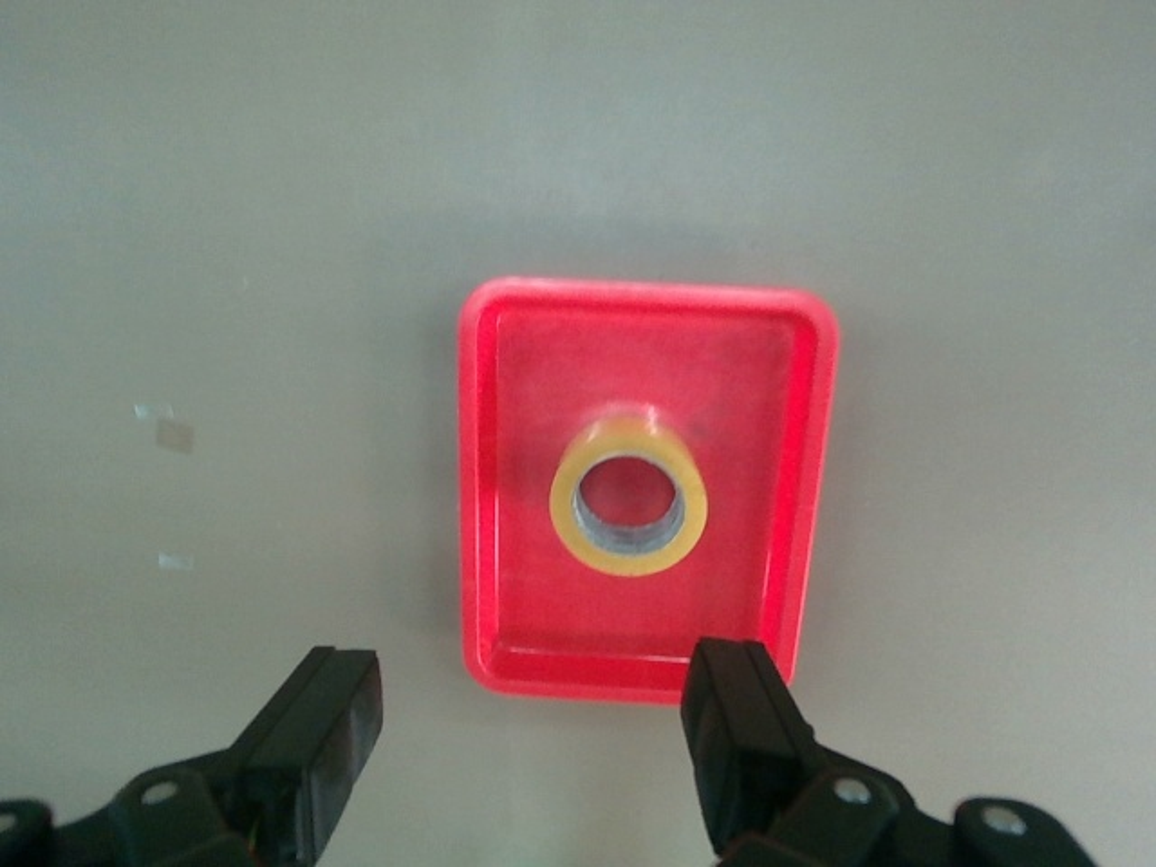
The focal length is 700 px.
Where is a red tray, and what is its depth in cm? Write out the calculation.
Position in the image: (716, 371)
Edges: (632, 699), (650, 284)
Apparent size = √((650 − 632)² + (699 − 284)²) = 415 px
Physical size ≈ 33.1 cm
Depth = focal length × physical size / apparent size = 700 × 33.1 / 415 = 55.8 cm
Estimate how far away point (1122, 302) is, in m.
0.489
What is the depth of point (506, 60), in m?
0.472
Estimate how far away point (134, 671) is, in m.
0.618
